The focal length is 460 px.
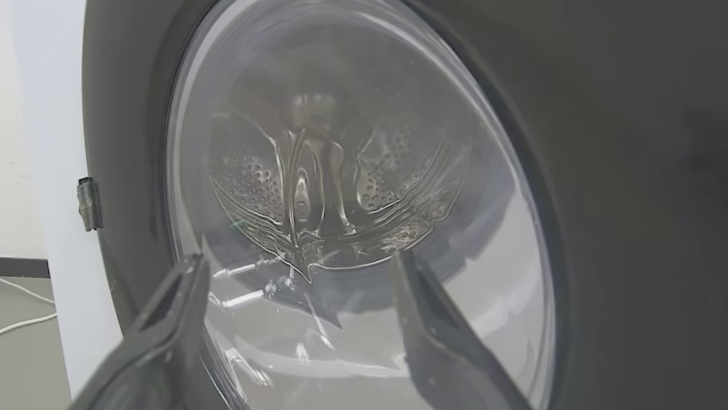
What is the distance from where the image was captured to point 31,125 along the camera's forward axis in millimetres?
386

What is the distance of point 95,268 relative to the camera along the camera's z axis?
0.44 m

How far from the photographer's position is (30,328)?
0.88m

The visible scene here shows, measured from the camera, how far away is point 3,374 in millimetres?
755

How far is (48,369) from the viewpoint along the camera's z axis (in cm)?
78.0
